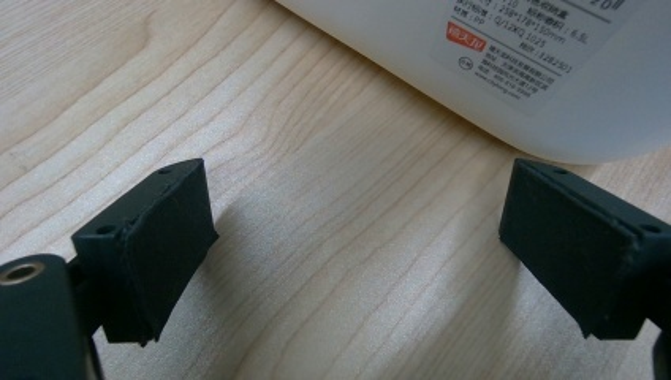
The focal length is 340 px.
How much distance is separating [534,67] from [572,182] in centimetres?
2.6

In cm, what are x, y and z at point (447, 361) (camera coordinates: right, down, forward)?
(2.9, 4.4, 8.6)

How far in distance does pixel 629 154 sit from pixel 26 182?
0.545 feet

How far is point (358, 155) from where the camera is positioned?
10.8cm

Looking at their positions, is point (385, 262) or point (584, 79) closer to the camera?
point (584, 79)

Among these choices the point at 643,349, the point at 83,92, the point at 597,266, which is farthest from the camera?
the point at 83,92

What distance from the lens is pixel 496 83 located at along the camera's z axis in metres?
0.08

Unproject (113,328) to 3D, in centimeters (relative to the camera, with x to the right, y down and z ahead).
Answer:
(-4.1, 2.6, 6.3)

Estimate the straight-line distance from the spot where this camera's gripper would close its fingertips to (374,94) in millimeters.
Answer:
40

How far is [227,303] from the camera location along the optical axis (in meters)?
0.09

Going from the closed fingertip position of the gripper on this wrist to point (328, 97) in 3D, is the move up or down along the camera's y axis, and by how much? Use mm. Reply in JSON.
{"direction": "up", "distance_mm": 38}

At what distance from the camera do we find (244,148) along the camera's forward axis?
10.9 centimetres

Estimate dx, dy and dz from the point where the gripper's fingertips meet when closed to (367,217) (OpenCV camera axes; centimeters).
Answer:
(-0.1, 0.2, -1.2)

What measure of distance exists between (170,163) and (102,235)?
5.4 centimetres

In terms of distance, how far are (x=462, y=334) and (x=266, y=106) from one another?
0.09m

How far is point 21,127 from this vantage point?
110 millimetres

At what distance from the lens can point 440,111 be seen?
11.6cm

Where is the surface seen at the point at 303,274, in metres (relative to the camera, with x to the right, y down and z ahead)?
(-0.008, 0.023, 0.094)

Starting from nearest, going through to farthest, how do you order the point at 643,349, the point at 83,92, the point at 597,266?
the point at 597,266 < the point at 643,349 < the point at 83,92

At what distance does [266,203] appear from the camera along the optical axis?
0.10 m

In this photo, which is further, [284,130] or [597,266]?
[284,130]

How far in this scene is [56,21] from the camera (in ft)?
0.42

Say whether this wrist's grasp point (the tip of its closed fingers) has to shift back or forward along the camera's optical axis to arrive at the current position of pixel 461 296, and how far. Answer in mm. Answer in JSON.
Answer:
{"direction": "back", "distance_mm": 20}

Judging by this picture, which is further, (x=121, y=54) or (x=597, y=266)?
(x=121, y=54)

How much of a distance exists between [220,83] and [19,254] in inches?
3.02

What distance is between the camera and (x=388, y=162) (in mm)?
108

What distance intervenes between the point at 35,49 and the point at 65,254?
0.08 m
